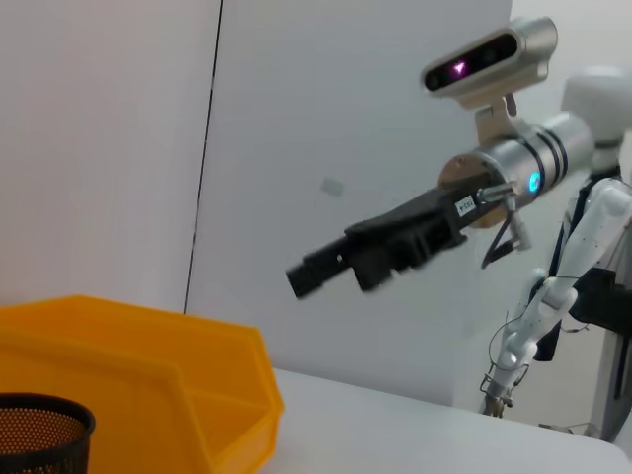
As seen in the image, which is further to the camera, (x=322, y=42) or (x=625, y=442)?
(x=625, y=442)

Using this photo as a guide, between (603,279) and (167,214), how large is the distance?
142.5cm

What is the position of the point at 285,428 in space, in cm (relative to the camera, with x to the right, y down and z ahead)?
(-2.4, 18.9, 60.8)

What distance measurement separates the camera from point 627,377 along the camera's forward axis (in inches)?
66.33

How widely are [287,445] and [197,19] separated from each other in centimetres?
56.2

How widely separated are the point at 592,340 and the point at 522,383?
31.2 cm

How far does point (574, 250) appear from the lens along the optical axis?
66.95 inches

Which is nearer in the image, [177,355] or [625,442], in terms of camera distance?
[177,355]

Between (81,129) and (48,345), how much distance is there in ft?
0.967

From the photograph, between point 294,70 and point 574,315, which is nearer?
point 294,70

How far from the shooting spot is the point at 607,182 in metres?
1.766

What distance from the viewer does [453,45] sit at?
0.773 metres

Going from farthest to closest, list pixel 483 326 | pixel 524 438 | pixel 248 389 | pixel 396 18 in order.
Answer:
pixel 483 326, pixel 396 18, pixel 524 438, pixel 248 389

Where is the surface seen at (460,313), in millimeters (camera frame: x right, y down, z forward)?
(193, 94, 773)

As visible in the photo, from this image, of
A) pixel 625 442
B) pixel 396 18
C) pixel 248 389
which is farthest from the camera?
pixel 625 442

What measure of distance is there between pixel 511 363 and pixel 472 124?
1.198m

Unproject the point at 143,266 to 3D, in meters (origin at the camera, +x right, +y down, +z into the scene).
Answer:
(-0.210, 0.033, 0.765)

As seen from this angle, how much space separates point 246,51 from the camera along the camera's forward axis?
2.796ft

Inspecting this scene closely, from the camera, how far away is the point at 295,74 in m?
0.833

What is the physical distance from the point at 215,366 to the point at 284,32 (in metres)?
0.519

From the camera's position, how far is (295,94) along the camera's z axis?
83.3 centimetres

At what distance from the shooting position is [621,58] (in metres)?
2.302

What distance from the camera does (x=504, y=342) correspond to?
1.856 metres
